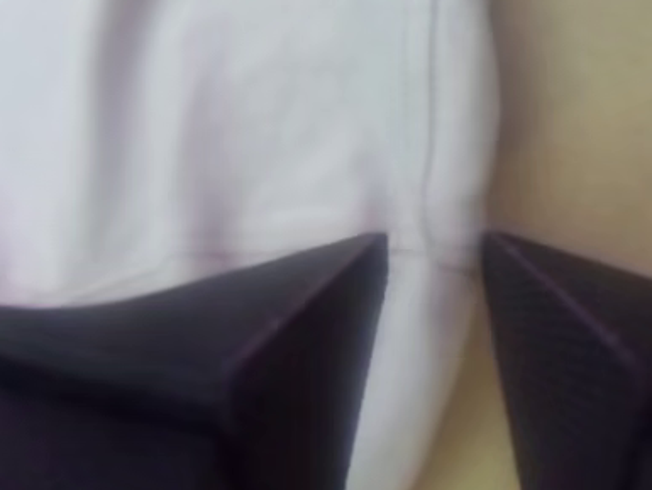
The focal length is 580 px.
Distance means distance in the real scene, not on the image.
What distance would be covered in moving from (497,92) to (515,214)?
29mm

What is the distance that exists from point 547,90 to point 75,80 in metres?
0.146

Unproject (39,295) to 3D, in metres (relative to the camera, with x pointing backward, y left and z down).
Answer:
(-0.188, 0.101, 0.023)

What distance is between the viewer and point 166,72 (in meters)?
0.162

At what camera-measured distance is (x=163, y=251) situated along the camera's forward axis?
16.7cm

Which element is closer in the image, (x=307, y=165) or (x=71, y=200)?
(x=307, y=165)

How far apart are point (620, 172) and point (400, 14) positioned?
0.065 metres

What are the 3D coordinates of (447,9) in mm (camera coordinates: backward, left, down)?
(-124, -27, -54)

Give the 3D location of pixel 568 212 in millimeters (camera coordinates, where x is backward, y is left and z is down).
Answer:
(-128, -56, -6)

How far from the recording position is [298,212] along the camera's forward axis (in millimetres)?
151

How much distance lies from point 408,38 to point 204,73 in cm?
6.2

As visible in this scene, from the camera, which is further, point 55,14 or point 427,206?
point 55,14

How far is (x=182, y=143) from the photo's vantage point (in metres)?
0.162

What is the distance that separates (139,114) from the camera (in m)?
0.166

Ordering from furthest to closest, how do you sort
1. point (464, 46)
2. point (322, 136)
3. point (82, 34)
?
point (82, 34), point (322, 136), point (464, 46)

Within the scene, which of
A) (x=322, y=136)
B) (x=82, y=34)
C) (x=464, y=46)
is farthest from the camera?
(x=82, y=34)

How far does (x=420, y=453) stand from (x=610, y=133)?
92 mm

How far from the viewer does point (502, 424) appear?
13.5 cm

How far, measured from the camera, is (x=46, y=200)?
0.183 metres

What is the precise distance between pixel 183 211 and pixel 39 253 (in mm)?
65

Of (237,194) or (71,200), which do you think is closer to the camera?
(237,194)

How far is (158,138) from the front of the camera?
0.164 metres

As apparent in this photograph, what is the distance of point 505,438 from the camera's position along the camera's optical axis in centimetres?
13.7
